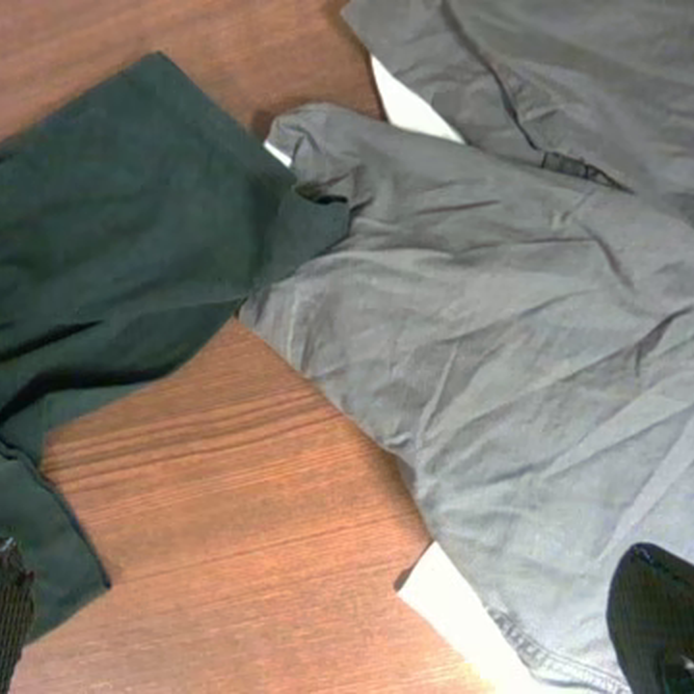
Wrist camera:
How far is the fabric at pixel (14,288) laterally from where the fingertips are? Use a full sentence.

Seen from the wrist camera, the fabric at pixel (14,288) is offset from the fingertips by 21.9 centimetres to the left.

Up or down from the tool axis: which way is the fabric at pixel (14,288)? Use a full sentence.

In the gripper's frame, the vertical direction toward the fabric at pixel (14,288) is down.

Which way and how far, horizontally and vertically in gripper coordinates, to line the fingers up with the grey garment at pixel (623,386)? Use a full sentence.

To center the grey garment at pixel (623,386) on the tool axis, the gripper moves 18.1 centimetres to the right and 10.7 centimetres down.

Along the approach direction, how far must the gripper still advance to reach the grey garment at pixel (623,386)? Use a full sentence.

The approach depth from the fingertips to the grey garment at pixel (623,386) is about 26.1 centimetres.

